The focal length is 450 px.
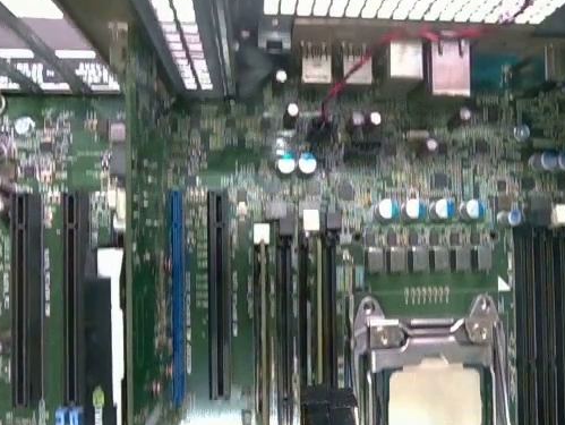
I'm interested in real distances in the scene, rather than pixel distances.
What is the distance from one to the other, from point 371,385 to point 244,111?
5.40 inches

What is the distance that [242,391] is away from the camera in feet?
0.65

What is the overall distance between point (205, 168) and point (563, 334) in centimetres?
18.5

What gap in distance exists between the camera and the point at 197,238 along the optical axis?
0.662ft

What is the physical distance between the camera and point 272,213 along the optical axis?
199mm

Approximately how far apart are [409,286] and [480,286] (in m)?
0.04

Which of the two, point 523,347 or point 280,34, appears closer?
point 280,34

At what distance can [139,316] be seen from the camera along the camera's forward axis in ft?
0.45

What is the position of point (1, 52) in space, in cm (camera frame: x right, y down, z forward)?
(-9.8, -5.6, 16.2)

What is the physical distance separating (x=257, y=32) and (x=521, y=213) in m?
0.15

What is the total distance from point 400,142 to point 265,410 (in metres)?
0.14

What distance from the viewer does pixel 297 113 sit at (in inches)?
7.81

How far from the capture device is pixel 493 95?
0.22 meters

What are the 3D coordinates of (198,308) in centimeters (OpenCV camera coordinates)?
(-3.7, 4.3, 20.0)

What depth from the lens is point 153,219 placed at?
0.511 feet

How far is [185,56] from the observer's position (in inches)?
6.33

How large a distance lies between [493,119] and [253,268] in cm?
13.5

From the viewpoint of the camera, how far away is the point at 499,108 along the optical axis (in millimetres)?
217

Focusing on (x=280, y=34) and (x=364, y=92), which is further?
(x=364, y=92)

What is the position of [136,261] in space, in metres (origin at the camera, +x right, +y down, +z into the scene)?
(-0.044, 0.015, 0.135)
